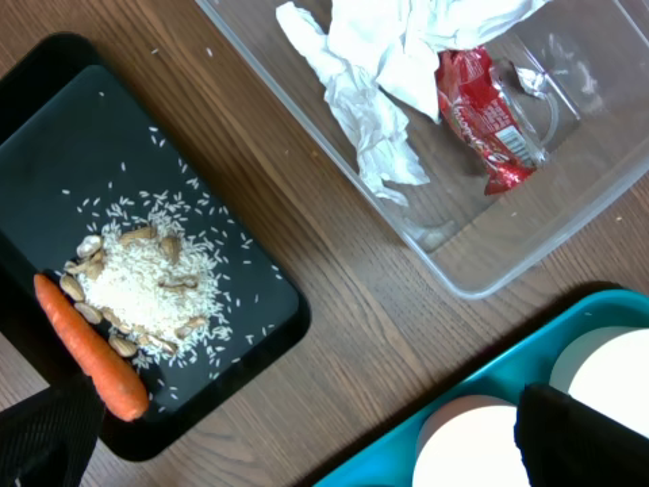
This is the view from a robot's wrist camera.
1. Suppose the wrist-camera picture is spun 180 degrees. Of the carrot or the red wrapper, which ends up closer to the image's top? Format: JSON
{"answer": "the carrot"}
2. Which half of the frame is the better place to drop a tool that must not touch the carrot, right or left? Format: JSON
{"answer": "right"}
3. Which way should the red wrapper be pushed to move it toward the nearest side edge of the photo, right or left? Format: JSON
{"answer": "right"}
4. If the picture stays fixed, which way must the frame move to put the carrot in the centre, right or left? Format: JSON
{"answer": "left"}
5. If this image were projected onto a see-through screen, is the black tray at (x=42, y=141) on the right or left for viewers behind the screen? Format: JSON
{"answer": "right"}
6. For the quickest grab of the red wrapper, should the gripper parked at the left or right edge of the picture be used? Format: JSON
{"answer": "right"}
